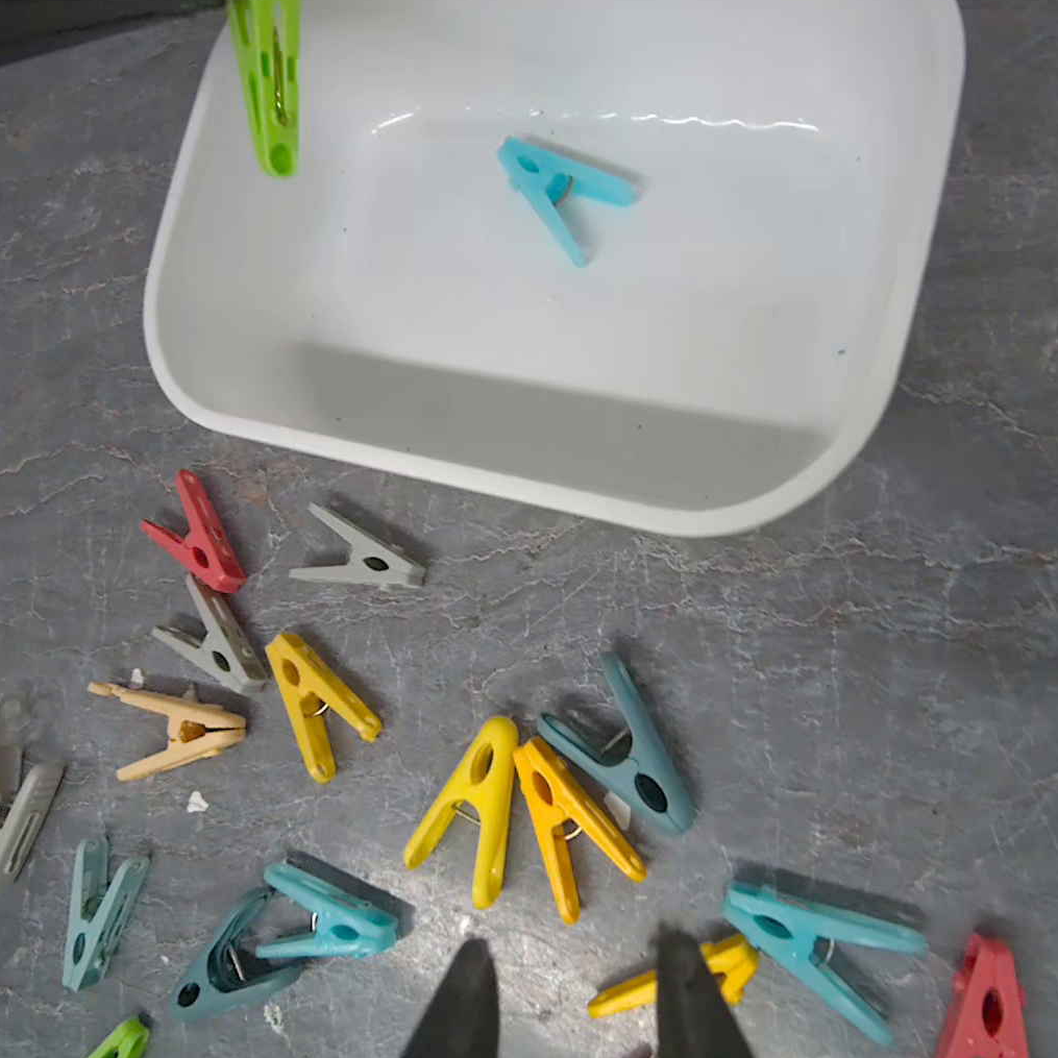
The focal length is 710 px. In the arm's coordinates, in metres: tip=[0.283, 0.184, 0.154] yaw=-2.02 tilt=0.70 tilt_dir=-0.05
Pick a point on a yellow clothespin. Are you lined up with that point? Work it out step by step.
Yellow clothespin: pixel (481, 781)
Spot straight below the gripper: (702, 830)
Offset right in the image ≈ -0.074 m
Offset up in the image ≈ 0.013 m
Image right, in the arm's axes = (cos(yaw), sin(yaw)) = (cos(-2.02), sin(-2.02)) = (-0.434, -0.901)
Image up, in the arm's axes = (-sin(yaw), cos(yaw)) = (0.901, -0.434)
Move = offset right * image right + offset up * image up = -0.074 * (-0.434, -0.901) + 0.013 * (0.901, -0.434) = (0.044, 0.061) m
Target = tip + move = (0.283, 0.184) + (0.044, 0.061) = (0.327, 0.245) m
Length of the move = sqrt(0.044^2 + 0.061^2) = 0.075 m
Lined up (within 0.02 m)? 0.075 >= 0.02, so no
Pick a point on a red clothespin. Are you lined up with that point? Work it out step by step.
Red clothespin: pixel (988, 1007)
Spot straight below the gripper: (702, 830)
Offset right in the image ≈ 0.078 m
Offset up in the image ≈ -0.039 m
Image right, in the arm's axes = (cos(yaw), sin(yaw)) = (cos(-2.02), sin(-2.02)) = (-0.434, -0.901)
Image up, in the arm's axes = (-sin(yaw), cos(yaw)) = (0.901, -0.434)
Move = offset right * image right + offset up * image up = 0.078 * (-0.434, -0.901) + (-0.039) * (0.901, -0.434) = (-0.069, -0.053) m
Target = tip + move = (0.283, 0.184) + (-0.069, -0.053) = (0.214, 0.131) m
Length of the move = sqrt((-0.069)^2 + (-0.053)^2) = 0.087 m
Lined up (within 0.02 m)? 0.087 >= 0.02, so no
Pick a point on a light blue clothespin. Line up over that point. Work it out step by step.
Light blue clothespin: pixel (543, 173)
Spot straight below the gripper: (702, 830)
Offset right in the image ≈ -0.050 m
Offset up in the image ≈ 0.219 m
Image right, in the arm's axes = (cos(yaw), sin(yaw)) = (cos(-2.02), sin(-2.02)) = (-0.434, -0.901)
Image up, in the arm's axes = (-sin(yaw), cos(yaw)) = (0.901, -0.434)
Move = offset right * image right + offset up * image up = -0.050 * (-0.434, -0.901) + 0.219 * (0.901, -0.434) = (0.219, -0.050) m
Target = tip + move = (0.283, 0.184) + (0.219, -0.050) = (0.502, 0.134) m
Length of the move = sqrt(0.219^2 + (-0.050)^2) = 0.225 m
Lined up before moving (within 0.02 m)? 0.225 >= 0.02, so no
